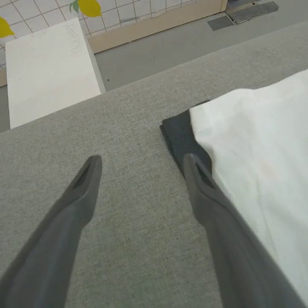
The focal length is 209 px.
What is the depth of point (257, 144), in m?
0.154
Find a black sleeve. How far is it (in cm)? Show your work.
Location: (177, 132)
Edge pixels: (170, 154), (197, 142)
Span in pixels = sqrt((197 - 170)^2 + (154 - 142)^2) = 30 px
Actual span: about 2.2 cm
Depth = focal length * actual span / span in pixels = 209 * 2.2 / 30 = 15.3 cm
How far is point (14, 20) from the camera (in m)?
0.538
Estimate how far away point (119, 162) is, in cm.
17.0
